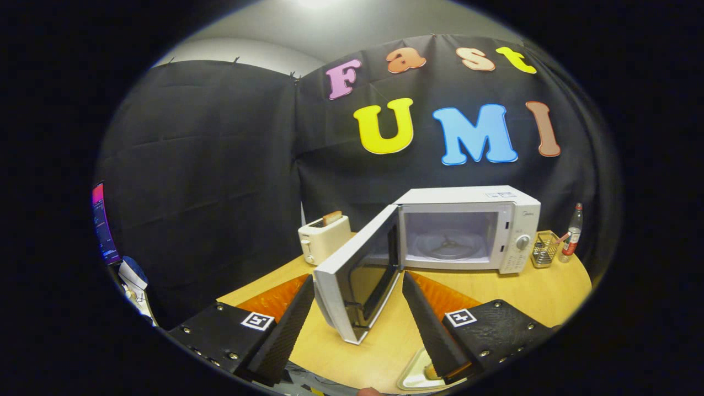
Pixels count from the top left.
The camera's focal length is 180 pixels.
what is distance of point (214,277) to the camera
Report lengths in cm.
approximately 59.8 cm
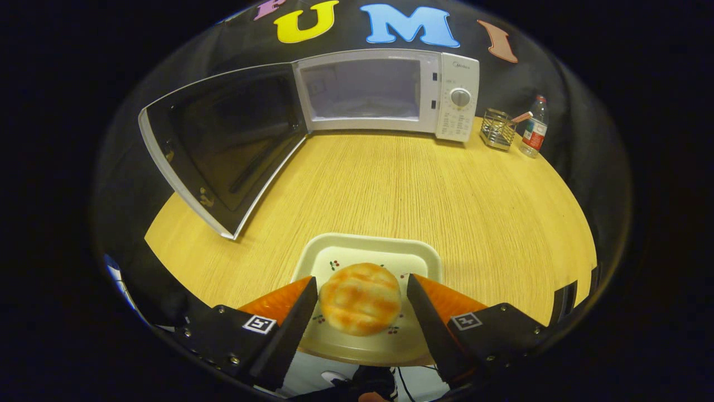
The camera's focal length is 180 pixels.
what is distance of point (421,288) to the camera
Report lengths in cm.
approximately 11.9 cm
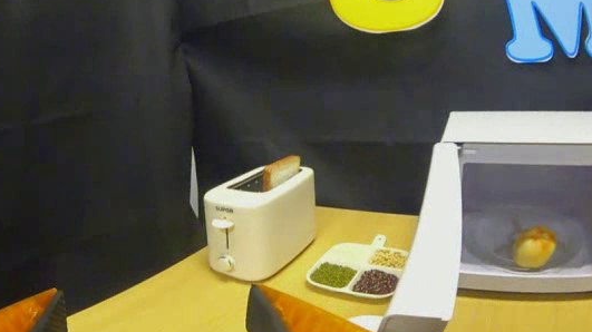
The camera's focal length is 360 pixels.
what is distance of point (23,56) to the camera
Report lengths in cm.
approximately 56.4 cm
